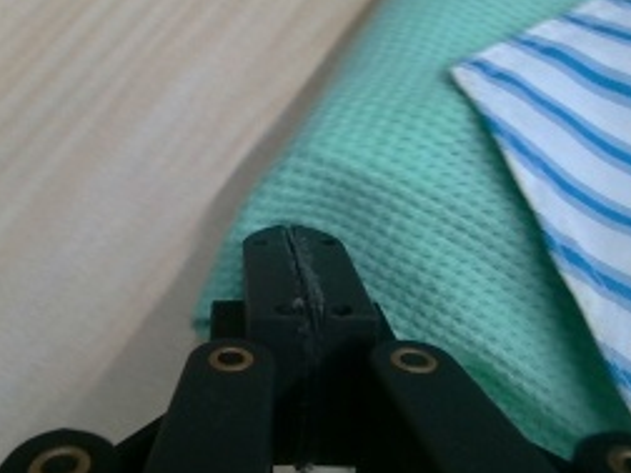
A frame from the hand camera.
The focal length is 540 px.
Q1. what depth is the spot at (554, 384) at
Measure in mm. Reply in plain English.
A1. Looking through the camera, the spot at (554, 384) is about 97 mm away.

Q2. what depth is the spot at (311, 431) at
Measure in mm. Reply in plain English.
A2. Looking through the camera, the spot at (311, 431) is about 78 mm away.

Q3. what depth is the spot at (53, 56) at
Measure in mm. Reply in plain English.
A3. Looking through the camera, the spot at (53, 56) is about 123 mm away.

